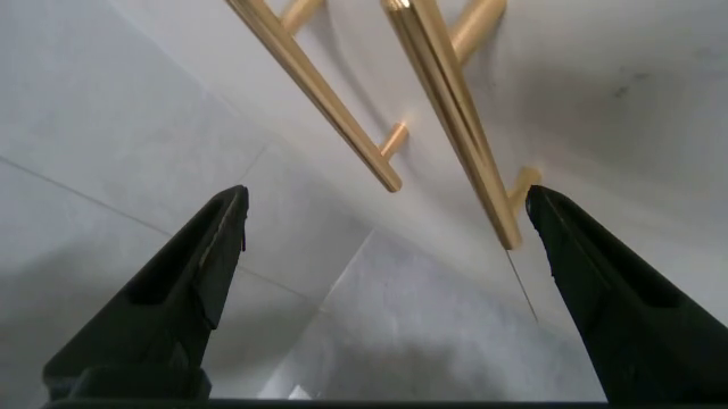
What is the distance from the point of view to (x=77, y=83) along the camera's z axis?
0.428 m

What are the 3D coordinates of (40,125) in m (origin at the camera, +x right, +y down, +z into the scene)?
(-0.367, -0.088, 0.420)

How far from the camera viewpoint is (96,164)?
469 millimetres

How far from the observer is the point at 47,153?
43.3 centimetres

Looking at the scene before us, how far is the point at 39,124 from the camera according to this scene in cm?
41.9

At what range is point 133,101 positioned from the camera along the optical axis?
1.545 feet

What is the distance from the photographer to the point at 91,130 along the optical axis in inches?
17.80

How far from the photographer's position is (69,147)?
1.456 ft

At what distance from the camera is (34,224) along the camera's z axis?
1.480 ft

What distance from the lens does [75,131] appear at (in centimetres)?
44.3

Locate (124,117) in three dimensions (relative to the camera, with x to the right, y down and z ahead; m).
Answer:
(-0.304, -0.109, 0.471)
